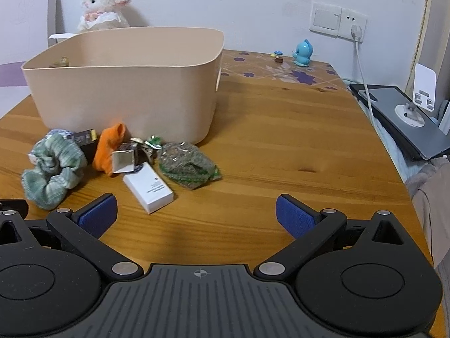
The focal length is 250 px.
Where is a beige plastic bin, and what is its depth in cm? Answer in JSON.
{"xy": [152, 79], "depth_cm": 26.4}
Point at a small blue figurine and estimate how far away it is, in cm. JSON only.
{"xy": [304, 49], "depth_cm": 58.1}
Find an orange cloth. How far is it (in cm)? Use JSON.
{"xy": [111, 136], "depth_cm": 29.3}
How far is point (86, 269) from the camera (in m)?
0.05
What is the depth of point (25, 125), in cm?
38.6
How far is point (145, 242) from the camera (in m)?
0.22
